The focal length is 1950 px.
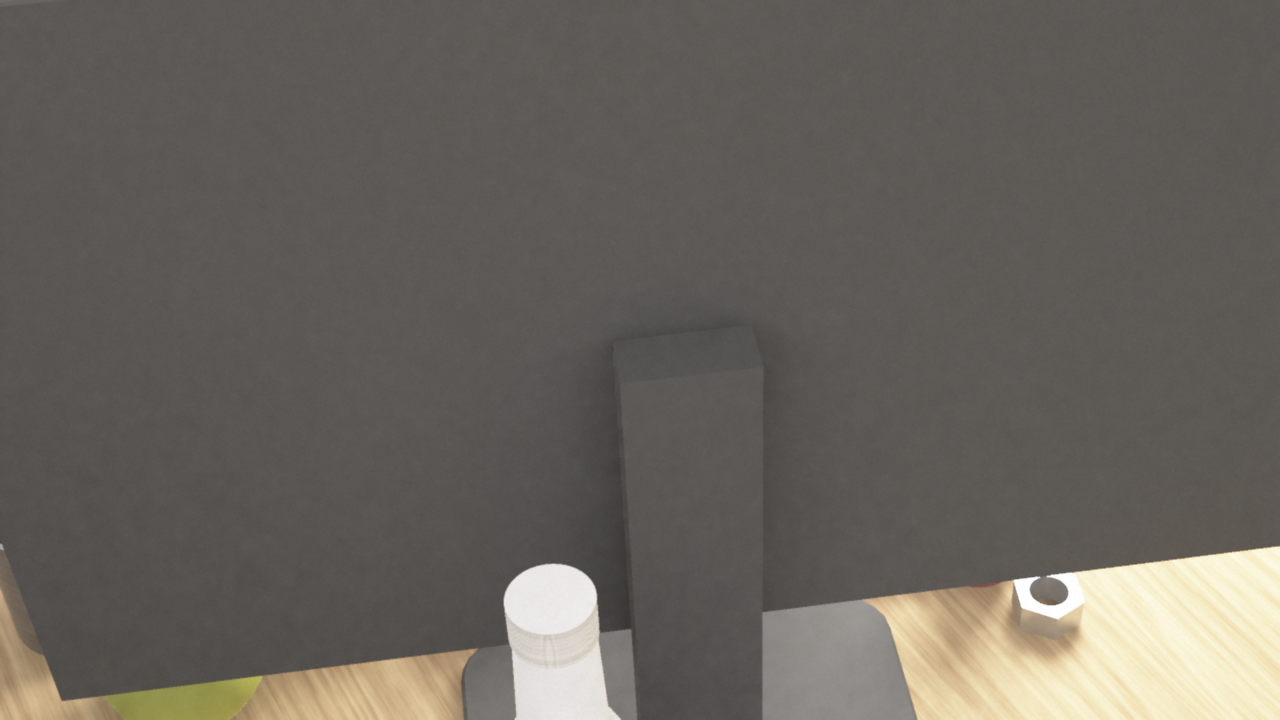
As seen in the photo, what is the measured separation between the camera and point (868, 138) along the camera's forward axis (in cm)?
70.8

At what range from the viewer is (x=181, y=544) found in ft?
2.622

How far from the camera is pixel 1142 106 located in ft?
2.344

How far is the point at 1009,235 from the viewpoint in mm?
747

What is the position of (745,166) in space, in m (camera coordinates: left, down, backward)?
(-0.038, -0.071, -0.709)

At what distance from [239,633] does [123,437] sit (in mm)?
124

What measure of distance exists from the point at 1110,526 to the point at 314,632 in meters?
0.355

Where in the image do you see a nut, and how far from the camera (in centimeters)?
[1045, 615], 98.4 centimeters

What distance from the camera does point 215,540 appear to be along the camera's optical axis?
2.625ft

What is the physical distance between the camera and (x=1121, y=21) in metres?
0.689

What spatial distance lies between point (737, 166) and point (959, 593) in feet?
1.274

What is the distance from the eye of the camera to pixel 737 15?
2.186 feet

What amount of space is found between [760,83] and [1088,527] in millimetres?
294

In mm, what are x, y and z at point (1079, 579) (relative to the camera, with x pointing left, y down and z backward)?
(-231, 115, -1023)

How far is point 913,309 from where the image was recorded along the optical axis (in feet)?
2.513

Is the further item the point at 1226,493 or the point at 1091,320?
the point at 1226,493

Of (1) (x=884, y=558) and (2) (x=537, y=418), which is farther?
(1) (x=884, y=558)

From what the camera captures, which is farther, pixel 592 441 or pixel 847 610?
pixel 847 610
